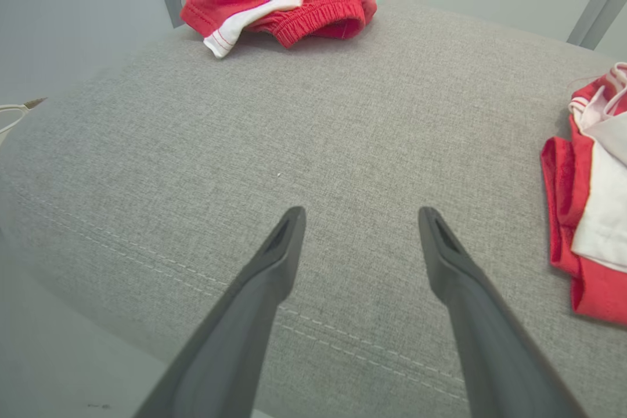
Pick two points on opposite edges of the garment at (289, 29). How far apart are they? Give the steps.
Actual size ≈ 15.0 cm
Opposite edges: (194, 29), (361, 29)
Size in the image = 361 − 194 = 167 px
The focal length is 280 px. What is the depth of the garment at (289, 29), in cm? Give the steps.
Distance = focal length × actual size ÷ size in the image = 280 × 15.0 ÷ 167 = 25.1 cm
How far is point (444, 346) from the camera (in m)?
0.13
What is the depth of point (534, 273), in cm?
14.8
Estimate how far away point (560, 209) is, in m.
0.16
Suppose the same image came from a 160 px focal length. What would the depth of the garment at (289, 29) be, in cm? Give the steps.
Distance = focal length × actual size ÷ size in the image = 160 × 15.0 ÷ 167 = 14.4 cm
